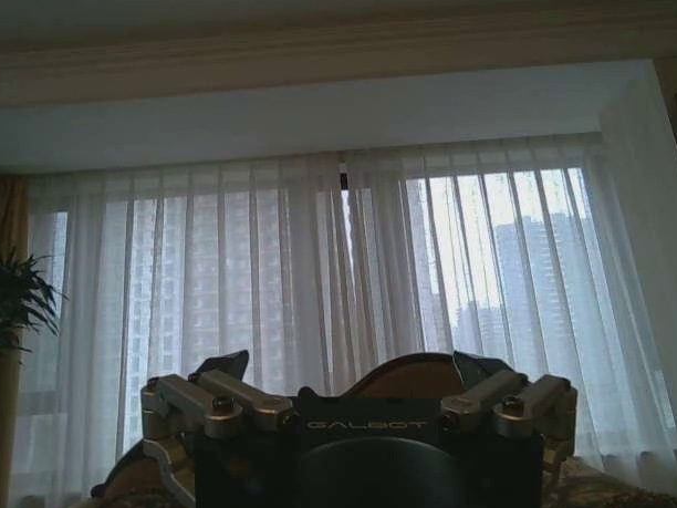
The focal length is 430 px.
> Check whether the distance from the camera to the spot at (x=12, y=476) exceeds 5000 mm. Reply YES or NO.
NO
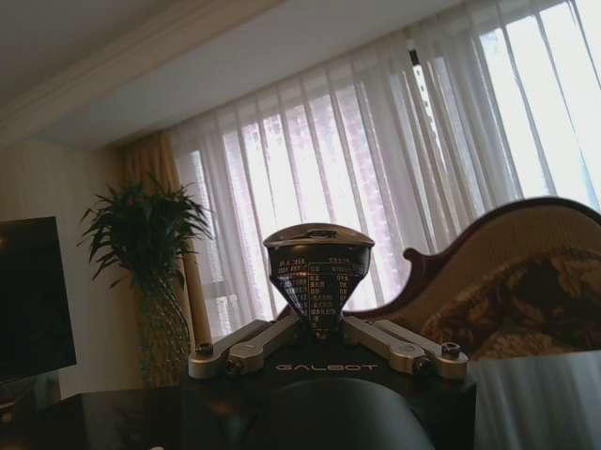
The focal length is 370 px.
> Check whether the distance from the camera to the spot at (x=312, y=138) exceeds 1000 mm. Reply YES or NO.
YES
